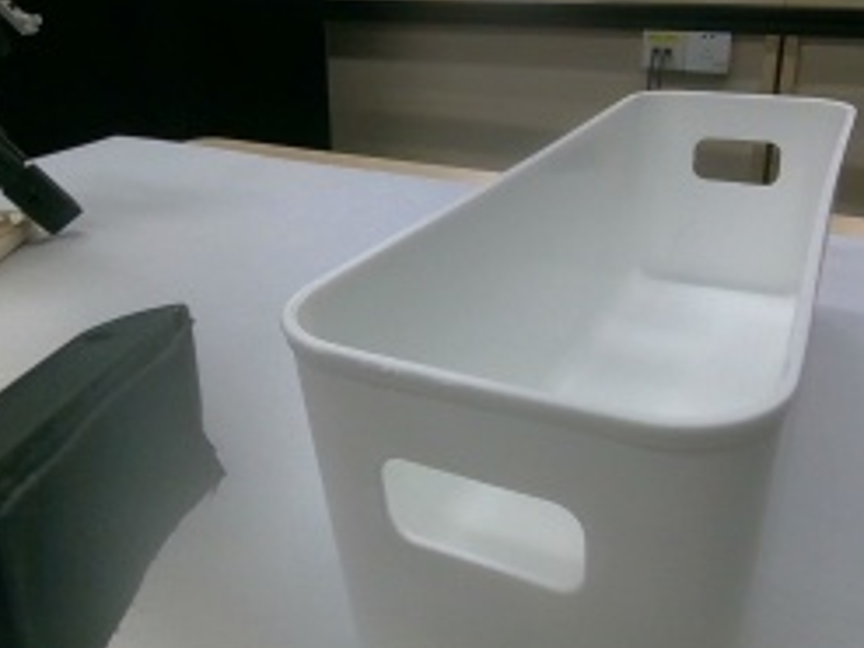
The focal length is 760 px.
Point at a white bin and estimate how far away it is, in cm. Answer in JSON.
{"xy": [550, 352], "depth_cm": 29.9}
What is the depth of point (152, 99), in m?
1.63
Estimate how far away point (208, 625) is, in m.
0.20
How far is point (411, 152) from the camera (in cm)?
188.1
